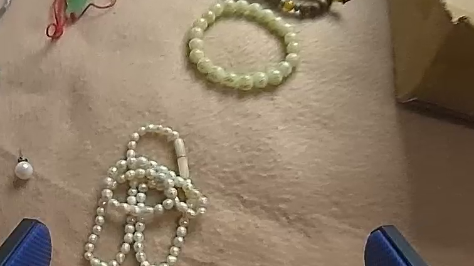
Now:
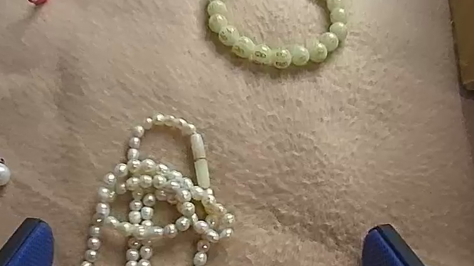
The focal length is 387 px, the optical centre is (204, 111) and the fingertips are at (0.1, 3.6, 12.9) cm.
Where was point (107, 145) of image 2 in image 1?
[110, 147]
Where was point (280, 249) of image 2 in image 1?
[243, 225]
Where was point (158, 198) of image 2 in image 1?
[149, 186]
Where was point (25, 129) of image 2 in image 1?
[44, 136]
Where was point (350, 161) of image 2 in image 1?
[299, 159]
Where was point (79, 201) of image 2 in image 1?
[87, 189]
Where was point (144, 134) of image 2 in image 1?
[139, 139]
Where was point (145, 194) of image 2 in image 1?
[139, 183]
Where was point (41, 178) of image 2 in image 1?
[57, 173]
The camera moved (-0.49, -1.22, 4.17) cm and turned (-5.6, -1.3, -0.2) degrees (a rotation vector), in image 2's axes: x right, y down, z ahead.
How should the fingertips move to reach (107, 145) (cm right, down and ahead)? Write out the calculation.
In image 1: (110, 147)
Lens distortion: small
With the camera's turn undone = (110, 147) rotated by (5.6, 1.3, 0.2) degrees = (120, 109)
Disparity in y = 109 - 145 = -36 px
Pixels from centre = 109 - 111 = -2 px
Depth = (focal length * move down - pixels from centre * move ahead) / disparity = (387 * (-1.22) - (-2) * 4.17) / (-36) = (-472.14 - (-8.34)) / (-36) = -463.8 / (-36) = 12.9 cm
Right of the camera = (x - centre x) * depth / focal length = (107 - 204) * 12.9 / 387 = -3.2 cm
Down from the camera = (y - centre y) * depth / focal length = (145 - 111) * 12.9 / 387 = 1.1 cm
Offset = (right, down, depth) - fingertips = (-3.2, 1.1, 12.9) - (0.1, 3.6, 12.9) = (-3.3, -2.5, 0.0) cm
Between the fingers? no
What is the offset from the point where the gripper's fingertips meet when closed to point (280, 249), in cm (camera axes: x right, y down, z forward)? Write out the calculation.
In image 1: (243, 225)
Lens distortion: small
With the camera's turn undone = (243, 225) rotated by (5.6, 1.3, 0.2) degrees = (251, 185)
Disparity in y = 185 - 249 = -64 px
Pixels from centre = 185 - 111 = 74 px
Depth = (focal length * move down - pixels from centre * move ahead) / disparity = (387 * (-1.22) - 74 * 4.17) / (-64) = (-472.14 - 308.58) / (-64) = -780.72 / (-64) = 12.2 cm
Right of the camera ~ 2.5 cm
Down from the camera ~ 4.6 cm
Offset = (right, down, depth) - fingertips = (2.5, 4.6, 12.2) - (0.1, 3.6, 12.9) = (2.4, 1.0, -0.7) cm
Between the fingers? maybe
